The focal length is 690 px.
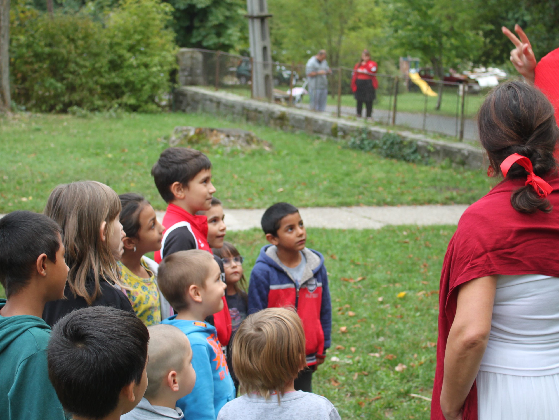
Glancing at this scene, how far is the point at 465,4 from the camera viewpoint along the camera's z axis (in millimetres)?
14703

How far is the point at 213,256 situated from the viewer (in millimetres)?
2880

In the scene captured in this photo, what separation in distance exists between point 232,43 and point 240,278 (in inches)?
908

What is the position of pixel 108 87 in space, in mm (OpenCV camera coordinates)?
(-4958, -3556, 19891)

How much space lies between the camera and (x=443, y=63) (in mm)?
23414

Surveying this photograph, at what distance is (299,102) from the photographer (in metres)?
18.0

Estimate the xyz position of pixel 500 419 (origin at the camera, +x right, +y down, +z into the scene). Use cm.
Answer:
(64, 61, 202)

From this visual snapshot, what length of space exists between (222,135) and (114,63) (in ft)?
27.5

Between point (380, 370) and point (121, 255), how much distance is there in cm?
244

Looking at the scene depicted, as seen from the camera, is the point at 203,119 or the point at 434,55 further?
the point at 434,55

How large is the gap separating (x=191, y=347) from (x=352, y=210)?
7.01m

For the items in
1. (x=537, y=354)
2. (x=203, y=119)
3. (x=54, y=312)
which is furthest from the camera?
(x=203, y=119)

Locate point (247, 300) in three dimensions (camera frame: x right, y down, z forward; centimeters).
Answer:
(-18, 50, 381)

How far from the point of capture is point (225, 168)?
11.5 meters

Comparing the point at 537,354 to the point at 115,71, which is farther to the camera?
the point at 115,71

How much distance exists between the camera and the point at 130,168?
10.8 metres

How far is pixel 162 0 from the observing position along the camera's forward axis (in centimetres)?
2548

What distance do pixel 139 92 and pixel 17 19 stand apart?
4.12 metres

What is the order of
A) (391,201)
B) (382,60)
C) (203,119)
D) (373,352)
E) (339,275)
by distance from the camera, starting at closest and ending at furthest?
(373,352) < (339,275) < (391,201) < (203,119) < (382,60)

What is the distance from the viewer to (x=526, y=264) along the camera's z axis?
6.29 ft

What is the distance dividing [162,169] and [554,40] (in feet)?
36.8

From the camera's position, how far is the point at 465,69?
2792 centimetres
